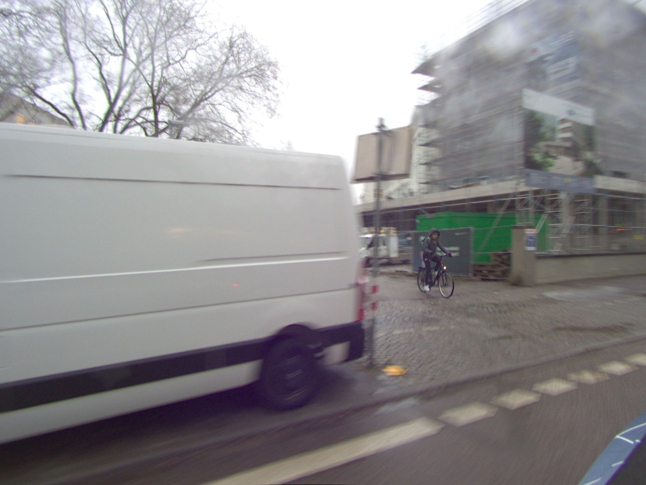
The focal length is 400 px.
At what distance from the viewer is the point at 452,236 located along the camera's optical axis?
16.6 metres

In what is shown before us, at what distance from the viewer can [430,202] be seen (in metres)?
38.4

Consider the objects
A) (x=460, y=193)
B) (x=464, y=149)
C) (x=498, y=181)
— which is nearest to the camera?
(x=498, y=181)

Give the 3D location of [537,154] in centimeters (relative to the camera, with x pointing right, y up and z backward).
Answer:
(786, 310, -1500)

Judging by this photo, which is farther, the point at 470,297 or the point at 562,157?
the point at 562,157

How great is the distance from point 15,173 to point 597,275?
1848 cm

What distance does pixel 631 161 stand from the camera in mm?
33152

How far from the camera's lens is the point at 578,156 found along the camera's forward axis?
16400 millimetres

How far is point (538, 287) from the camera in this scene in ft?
42.7

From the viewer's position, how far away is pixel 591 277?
617 inches

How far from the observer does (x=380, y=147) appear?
530 centimetres

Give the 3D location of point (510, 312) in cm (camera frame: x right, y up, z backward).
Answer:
(417, -149, -911)

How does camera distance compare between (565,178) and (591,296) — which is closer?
(591,296)

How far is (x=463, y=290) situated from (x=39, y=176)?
11266 mm

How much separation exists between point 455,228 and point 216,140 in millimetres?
14381

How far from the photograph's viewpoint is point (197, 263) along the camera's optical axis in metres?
3.30

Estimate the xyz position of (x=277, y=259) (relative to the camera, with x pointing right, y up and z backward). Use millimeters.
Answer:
(-426, -150, -3687)

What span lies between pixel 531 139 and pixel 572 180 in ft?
9.56

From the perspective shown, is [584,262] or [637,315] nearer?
[637,315]

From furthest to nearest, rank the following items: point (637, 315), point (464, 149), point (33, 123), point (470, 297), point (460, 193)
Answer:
point (464, 149)
point (460, 193)
point (470, 297)
point (637, 315)
point (33, 123)

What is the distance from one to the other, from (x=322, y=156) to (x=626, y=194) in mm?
38981

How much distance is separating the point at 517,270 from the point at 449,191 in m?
23.0

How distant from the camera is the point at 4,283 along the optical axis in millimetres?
2545
